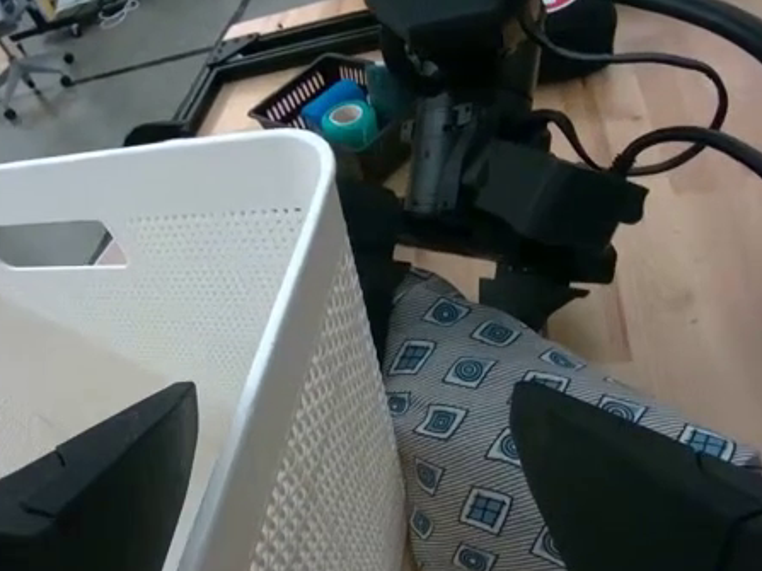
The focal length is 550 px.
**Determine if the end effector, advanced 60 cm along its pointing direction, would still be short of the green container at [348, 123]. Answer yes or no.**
no

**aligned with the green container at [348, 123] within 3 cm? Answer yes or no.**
no

